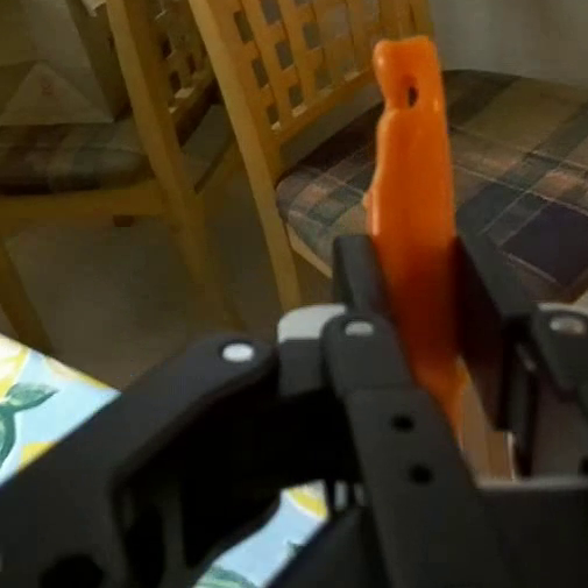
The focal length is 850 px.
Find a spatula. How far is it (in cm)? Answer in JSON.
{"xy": [418, 156], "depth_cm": 16.0}
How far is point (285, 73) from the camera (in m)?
1.15
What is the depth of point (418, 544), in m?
0.08
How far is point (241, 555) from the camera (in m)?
0.38
